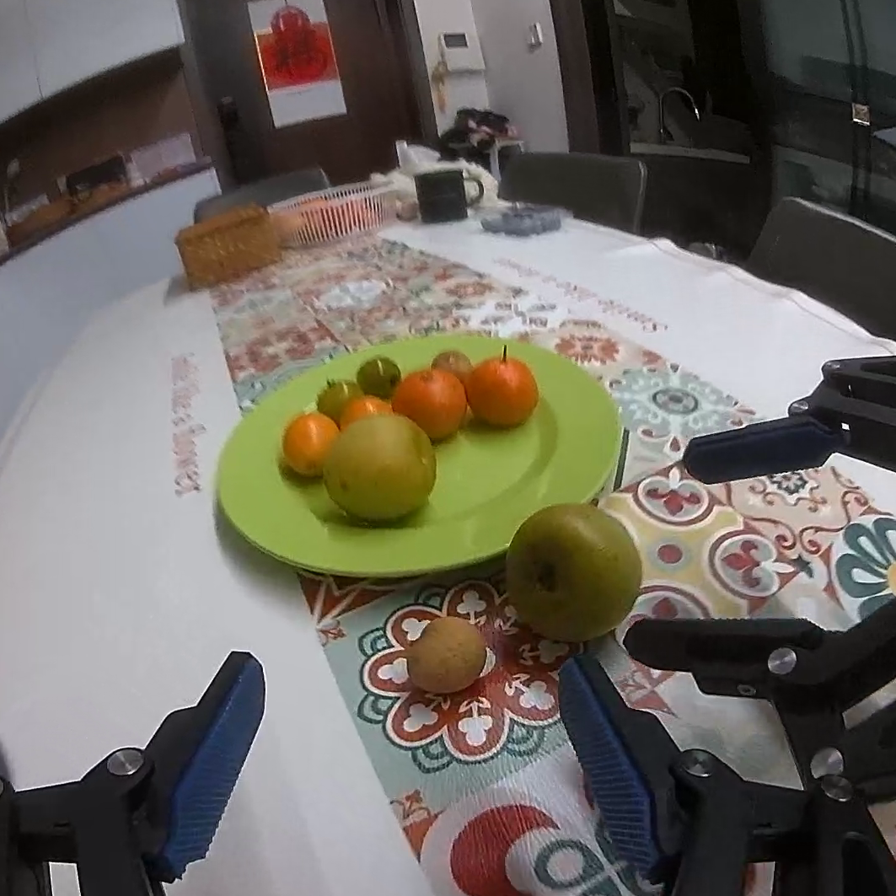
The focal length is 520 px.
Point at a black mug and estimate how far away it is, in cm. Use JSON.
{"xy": [442, 193], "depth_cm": 74.4}
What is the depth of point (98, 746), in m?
0.179
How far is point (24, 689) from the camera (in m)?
0.204
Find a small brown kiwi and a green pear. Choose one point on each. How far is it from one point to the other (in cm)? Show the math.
Small brown kiwi: pixel (447, 654), depth ~ 16.8 cm
Green pear: pixel (379, 469), depth ~ 21.3 cm
Difference in the image plane ~ 7.1 cm
Depth difference = 21.3 - 16.8 = 4.5 cm
Distance = sqrt(difference in the image plane**2 + depth difference**2) = sqrt(7.1**2 + 4.5**2) = 8.4 cm
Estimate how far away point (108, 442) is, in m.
0.378
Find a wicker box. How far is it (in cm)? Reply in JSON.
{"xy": [232, 244], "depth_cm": 69.3}
